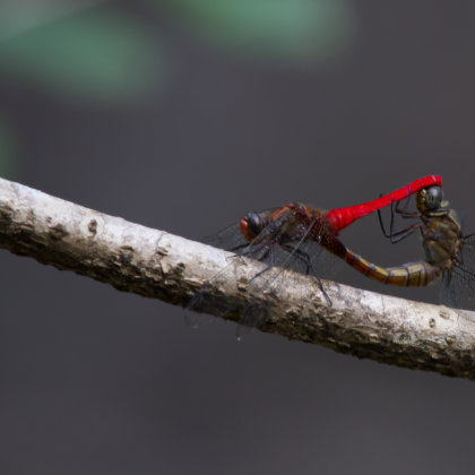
1. From this vantage point, how far off is the dragonfly @ <288, 245> in metres?
0.203
2. The mating dragonfly pair — depth in metres?
0.228
3. Report the depth value at point <136, 282>. [metres]
0.176
